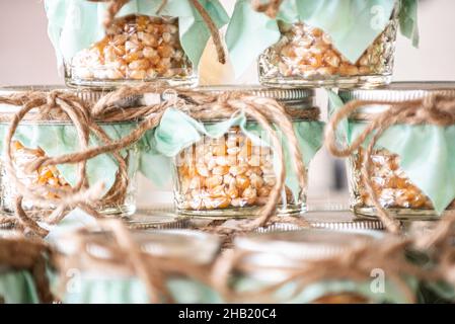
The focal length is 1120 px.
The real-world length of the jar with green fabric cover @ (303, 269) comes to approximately 7.3cm.
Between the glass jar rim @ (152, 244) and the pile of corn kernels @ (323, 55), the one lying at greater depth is the pile of corn kernels.
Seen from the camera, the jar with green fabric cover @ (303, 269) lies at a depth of 46.2cm.
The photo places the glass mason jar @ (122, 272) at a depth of 47.0cm.
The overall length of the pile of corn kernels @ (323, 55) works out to 7.1cm.
